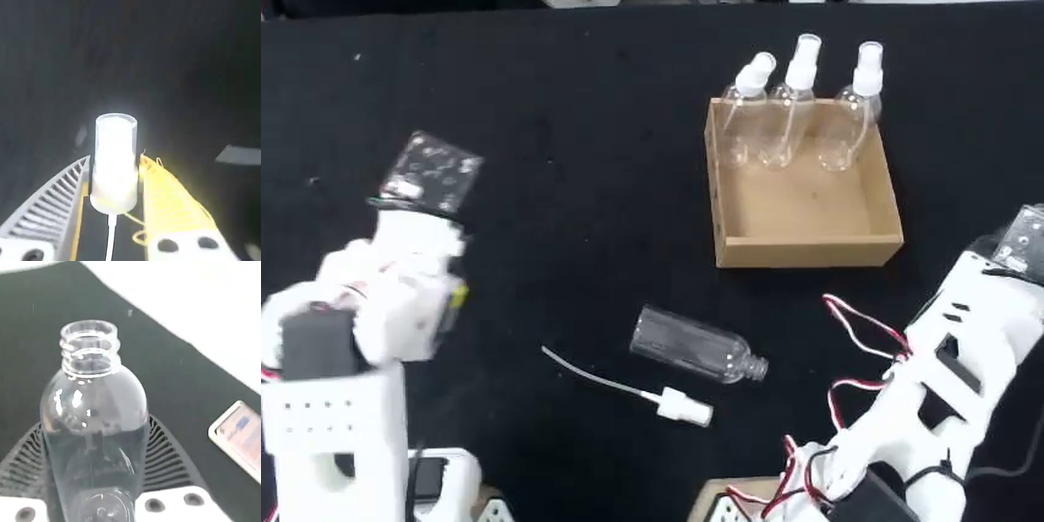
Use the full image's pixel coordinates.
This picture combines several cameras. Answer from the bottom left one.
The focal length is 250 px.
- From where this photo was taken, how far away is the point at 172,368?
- Roughly 0.333 m.
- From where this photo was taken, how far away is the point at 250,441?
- Roughly 0.281 m.
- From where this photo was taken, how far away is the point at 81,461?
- Roughly 0.133 m.
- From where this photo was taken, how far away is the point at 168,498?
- Roughly 0.101 m.
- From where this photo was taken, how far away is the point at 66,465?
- Roughly 0.134 m.
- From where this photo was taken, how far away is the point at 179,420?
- Roughly 0.277 m.
